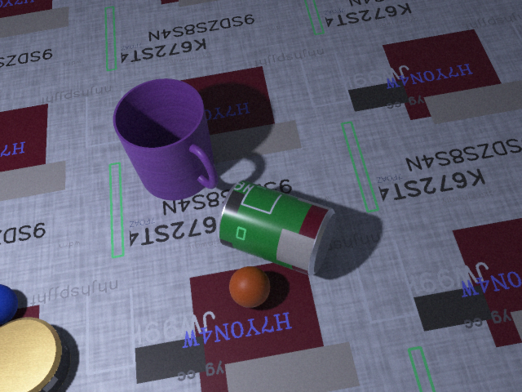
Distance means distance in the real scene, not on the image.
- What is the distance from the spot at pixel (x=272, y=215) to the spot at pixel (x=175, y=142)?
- 12.7 centimeters.
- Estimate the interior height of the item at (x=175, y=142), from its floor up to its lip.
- 10.4 centimeters.
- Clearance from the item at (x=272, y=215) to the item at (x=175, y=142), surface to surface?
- 2.5 centimeters.
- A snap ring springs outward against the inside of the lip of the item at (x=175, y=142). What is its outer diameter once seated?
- 9.4 centimeters.
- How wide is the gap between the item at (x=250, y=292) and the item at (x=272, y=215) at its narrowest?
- 1.1 centimeters.
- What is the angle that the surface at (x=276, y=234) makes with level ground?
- 39°.
